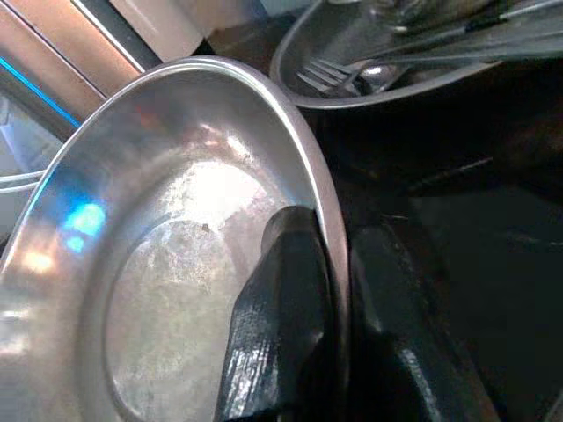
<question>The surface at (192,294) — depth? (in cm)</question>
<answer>Roughly 13.7 cm</answer>
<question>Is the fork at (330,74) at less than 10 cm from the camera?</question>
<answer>Nope</answer>
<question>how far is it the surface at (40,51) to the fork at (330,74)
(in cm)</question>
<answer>Roughly 19.9 cm</answer>
